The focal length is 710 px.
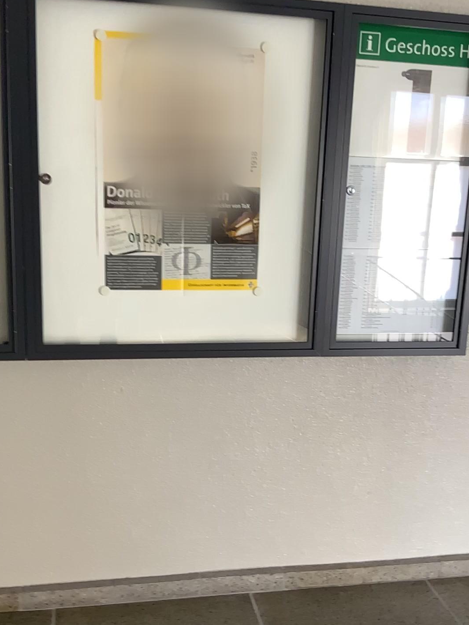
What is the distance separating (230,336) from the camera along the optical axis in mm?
2385

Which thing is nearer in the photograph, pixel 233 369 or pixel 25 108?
pixel 25 108

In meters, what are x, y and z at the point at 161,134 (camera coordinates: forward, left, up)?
(2.21, 0.23, 0.55)

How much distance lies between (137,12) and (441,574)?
224 centimetres

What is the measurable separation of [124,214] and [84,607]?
4.39 ft

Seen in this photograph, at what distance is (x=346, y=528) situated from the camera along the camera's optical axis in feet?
8.56

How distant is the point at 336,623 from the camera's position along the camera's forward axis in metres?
2.35

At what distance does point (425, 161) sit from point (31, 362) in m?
1.47

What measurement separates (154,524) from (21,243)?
1060mm

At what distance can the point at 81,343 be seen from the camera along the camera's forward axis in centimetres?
229

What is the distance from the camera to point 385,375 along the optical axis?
2.52 m

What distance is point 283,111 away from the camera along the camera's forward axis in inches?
89.4

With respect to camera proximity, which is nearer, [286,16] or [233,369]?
[286,16]

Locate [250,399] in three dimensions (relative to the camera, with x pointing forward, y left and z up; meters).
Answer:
(2.45, -0.05, -0.30)

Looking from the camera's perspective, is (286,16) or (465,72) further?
(465,72)

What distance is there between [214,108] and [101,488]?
1.31 metres

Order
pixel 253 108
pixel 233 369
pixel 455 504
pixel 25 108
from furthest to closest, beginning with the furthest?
pixel 455 504 > pixel 233 369 > pixel 253 108 > pixel 25 108

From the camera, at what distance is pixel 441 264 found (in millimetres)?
2470

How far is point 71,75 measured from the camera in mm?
2133

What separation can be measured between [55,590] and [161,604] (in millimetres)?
364

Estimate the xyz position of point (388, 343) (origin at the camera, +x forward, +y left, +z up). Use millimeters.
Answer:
(2476, -545, -108)

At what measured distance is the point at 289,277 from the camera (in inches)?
94.0

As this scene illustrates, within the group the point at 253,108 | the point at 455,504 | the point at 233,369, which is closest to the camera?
the point at 253,108
